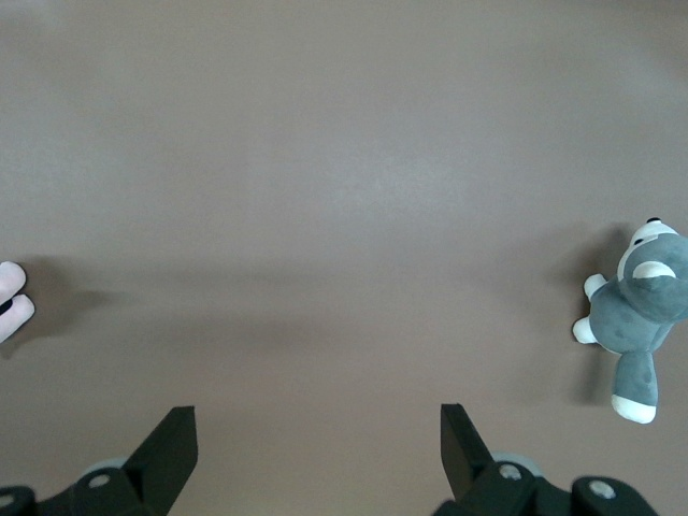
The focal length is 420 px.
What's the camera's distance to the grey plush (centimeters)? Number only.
56.5

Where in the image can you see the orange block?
No orange block in this image.

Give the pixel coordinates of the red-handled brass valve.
No red-handled brass valve in this image.

